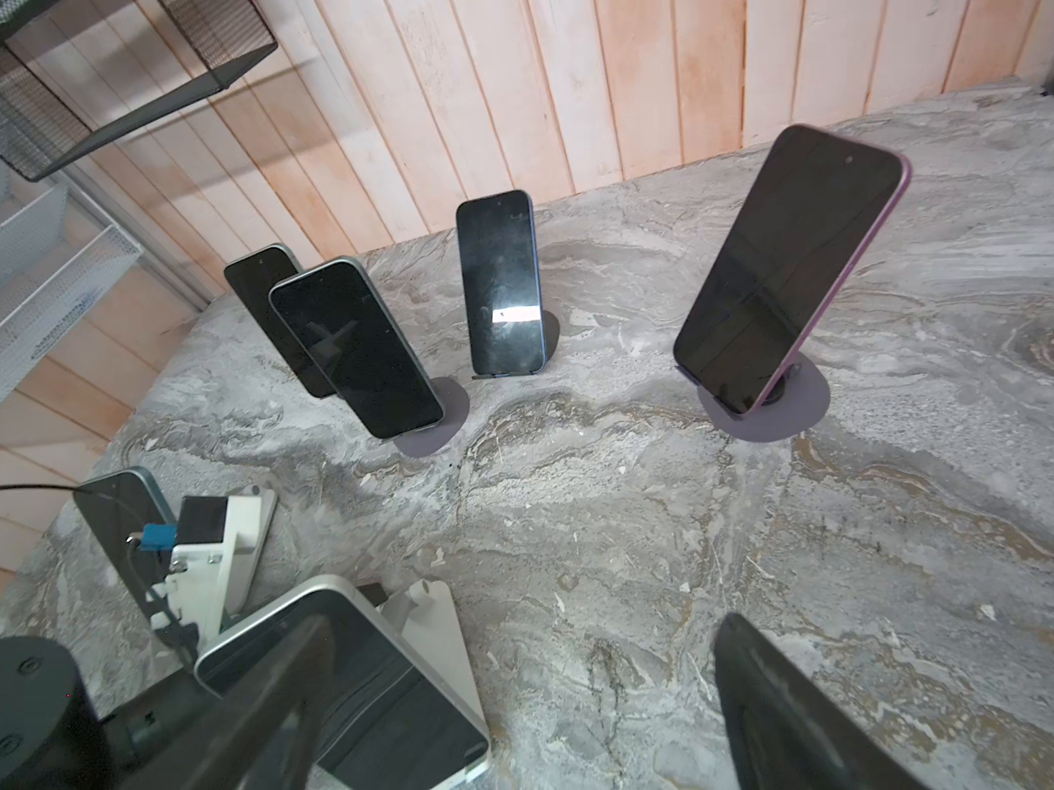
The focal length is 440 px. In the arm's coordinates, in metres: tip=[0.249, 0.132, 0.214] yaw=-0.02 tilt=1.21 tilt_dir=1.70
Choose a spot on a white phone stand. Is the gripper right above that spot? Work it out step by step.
White phone stand: pixel (432, 629)
Going straight down, the gripper lands at: (652, 729)
Error right in the image ≈ -0.136 m
Error up in the image ≈ 0.056 m
Image right, in the arm's axes = (cos(yaw), sin(yaw)) = (cos(-0.02), sin(-0.02)) = (1.000, -0.020)
Image up, in the arm's axes = (-sin(yaw), cos(yaw)) = (0.020, 1.000)
Move = error right × image right + error up × image up = -0.136 × (1.000, -0.020) + 0.056 × (0.020, 1.000) = (-0.135, 0.059) m
Target = tip + move = (0.249, 0.132) + (-0.135, 0.059) = (0.114, 0.191) m
Length of the move = √((-0.135)² + 0.059²) = 0.147 m
Lined up (within 0.02 m)? 0.147 ≥ 0.02, so no
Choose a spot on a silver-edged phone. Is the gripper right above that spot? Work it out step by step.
Silver-edged phone: pixel (358, 677)
Going straight down, the gripper lands at: (652, 729)
Error right in the image ≈ -0.122 m
Error up in the image ≈ 0.017 m
Image right, in the arm's axes = (cos(yaw), sin(yaw)) = (cos(-0.02), sin(-0.02)) = (1.000, -0.020)
Image up, in the arm's axes = (-sin(yaw), cos(yaw)) = (0.020, 1.000)
Move = error right × image right + error up × image up = -0.122 × (1.000, -0.020) + 0.017 × (0.020, 1.000) = (-0.122, 0.019) m
Target = tip + move = (0.249, 0.132) + (-0.122, 0.019) = (0.127, 0.151) m
Length of the move = √((-0.122)² + 0.019²) = 0.123 m
Lined up (within 0.02 m)? 0.123 ≥ 0.02, so no
